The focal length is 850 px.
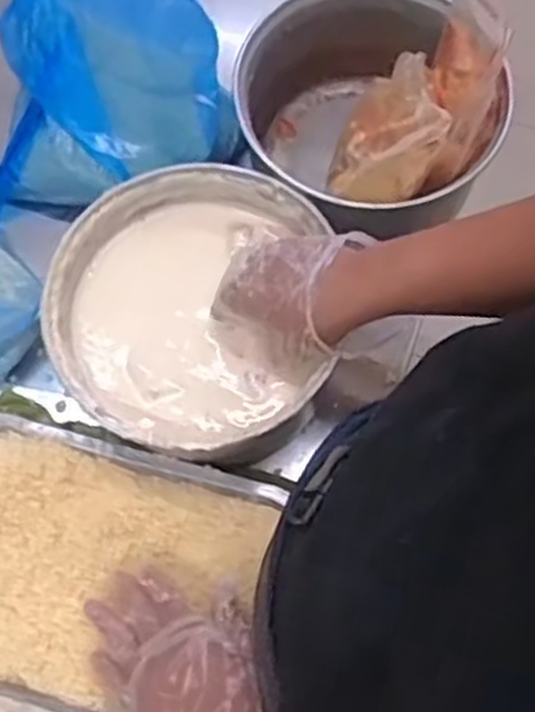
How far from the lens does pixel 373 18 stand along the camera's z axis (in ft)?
2.574

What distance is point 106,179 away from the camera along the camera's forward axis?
0.760 meters

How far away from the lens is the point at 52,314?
0.659 meters

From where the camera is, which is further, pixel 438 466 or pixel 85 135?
pixel 85 135

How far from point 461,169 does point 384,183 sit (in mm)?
69

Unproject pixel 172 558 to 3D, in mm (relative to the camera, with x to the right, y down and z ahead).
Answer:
(-75, 162, 685)

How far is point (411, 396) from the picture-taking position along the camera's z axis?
1.575ft

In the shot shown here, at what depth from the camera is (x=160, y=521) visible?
68.8 cm

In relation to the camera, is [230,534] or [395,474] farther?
[230,534]

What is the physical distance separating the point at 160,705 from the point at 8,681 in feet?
0.474

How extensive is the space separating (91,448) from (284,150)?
34.3 cm

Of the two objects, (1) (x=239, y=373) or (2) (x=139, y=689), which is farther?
(1) (x=239, y=373)

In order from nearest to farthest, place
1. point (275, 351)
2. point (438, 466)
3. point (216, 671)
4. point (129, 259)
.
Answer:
point (438, 466)
point (216, 671)
point (275, 351)
point (129, 259)

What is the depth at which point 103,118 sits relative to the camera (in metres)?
0.738

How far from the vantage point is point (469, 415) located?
0.473m

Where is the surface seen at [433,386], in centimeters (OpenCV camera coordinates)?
(9.5, 1.8, 47.9)

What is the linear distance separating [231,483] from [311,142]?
14.46 inches

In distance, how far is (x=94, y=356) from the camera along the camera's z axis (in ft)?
2.221

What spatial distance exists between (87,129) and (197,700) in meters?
0.469

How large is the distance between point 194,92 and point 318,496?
0.423 meters

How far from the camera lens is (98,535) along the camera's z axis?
69.2 centimetres

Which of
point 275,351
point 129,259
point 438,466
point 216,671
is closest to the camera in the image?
point 438,466

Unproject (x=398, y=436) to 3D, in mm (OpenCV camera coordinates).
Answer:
(74, 46, 478)
